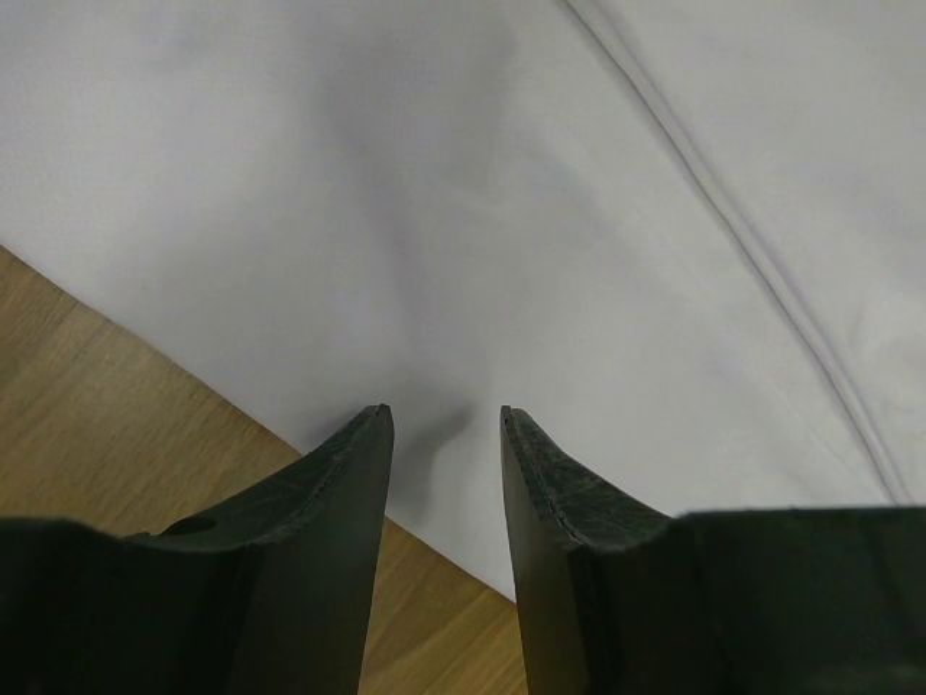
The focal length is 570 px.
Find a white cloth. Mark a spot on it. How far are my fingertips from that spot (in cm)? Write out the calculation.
Where the fingertips would meet: at (444, 417), depth ≈ 14.9 cm
White cloth: at (420, 206), depth ≈ 14.7 cm
Ahead = object depth − fingertip depth = 14.7 − 14.9 = -0.2 cm
Right of the fingertips ≈ -0.6 cm
Down from the fingertips ≈ -5.5 cm
Total distance = √(ahead² + right² + down²) = √((-0.2)² + (-0.6)² + (-5.5)²) = 5.5 cm
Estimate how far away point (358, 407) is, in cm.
15.8
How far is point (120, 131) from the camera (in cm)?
12.4
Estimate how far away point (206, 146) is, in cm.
12.9
